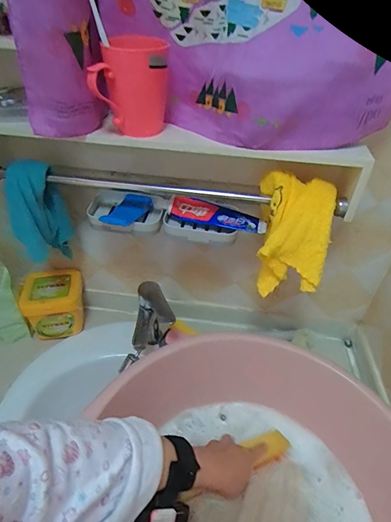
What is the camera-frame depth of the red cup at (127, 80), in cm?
45.5
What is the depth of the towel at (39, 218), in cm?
59.9
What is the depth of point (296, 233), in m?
0.483
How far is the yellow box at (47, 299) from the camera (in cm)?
78.2
